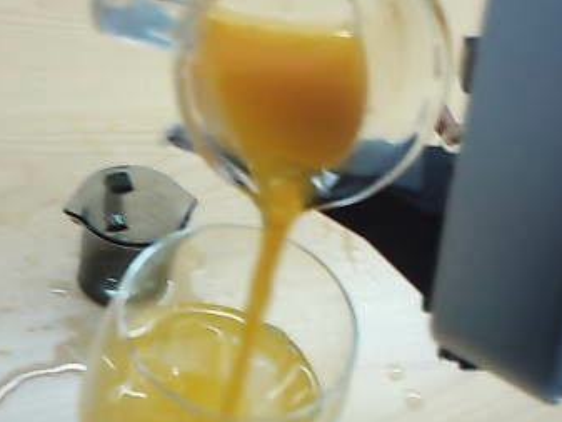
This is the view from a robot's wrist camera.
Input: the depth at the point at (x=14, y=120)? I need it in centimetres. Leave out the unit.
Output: 51.2
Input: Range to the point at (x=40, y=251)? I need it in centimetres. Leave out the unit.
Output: 44.5
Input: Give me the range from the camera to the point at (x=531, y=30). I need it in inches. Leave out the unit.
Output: 3.9
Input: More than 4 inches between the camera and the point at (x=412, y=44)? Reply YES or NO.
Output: YES.
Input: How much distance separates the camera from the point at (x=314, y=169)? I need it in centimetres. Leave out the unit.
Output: 17.6
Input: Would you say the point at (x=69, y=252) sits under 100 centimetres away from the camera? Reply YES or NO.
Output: YES.
